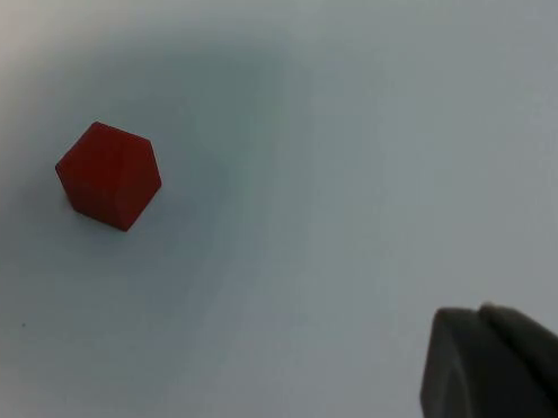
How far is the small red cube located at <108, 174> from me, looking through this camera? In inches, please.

18.5 in

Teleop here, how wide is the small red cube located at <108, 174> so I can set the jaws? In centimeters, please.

6.7 cm

